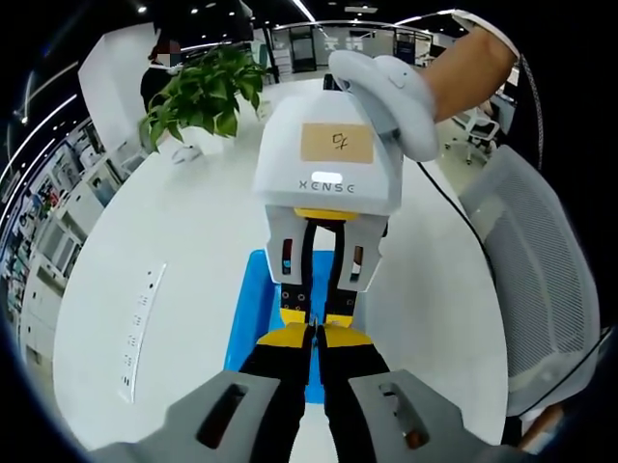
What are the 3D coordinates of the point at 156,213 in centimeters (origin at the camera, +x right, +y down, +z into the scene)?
(-39.9, -4.9, 41.0)

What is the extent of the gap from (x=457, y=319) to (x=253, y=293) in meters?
0.272

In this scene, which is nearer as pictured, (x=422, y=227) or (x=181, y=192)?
(x=422, y=227)

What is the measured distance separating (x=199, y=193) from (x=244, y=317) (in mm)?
355

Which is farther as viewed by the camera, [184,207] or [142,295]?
[184,207]

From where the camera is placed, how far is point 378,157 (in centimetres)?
6.5

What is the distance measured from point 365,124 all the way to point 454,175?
202.1 cm

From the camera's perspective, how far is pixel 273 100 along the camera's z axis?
0.897 meters

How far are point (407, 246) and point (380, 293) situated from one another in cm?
9.1

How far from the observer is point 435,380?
0.534ft

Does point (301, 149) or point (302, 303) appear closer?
point (301, 149)

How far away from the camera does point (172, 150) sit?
67.6cm

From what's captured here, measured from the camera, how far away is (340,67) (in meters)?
0.062

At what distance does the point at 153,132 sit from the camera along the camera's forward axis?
35.3 centimetres

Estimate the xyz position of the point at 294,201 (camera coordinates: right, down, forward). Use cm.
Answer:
(-0.6, -1.1, 7.1)

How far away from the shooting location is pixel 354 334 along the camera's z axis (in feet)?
0.304

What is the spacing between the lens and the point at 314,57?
3.977m
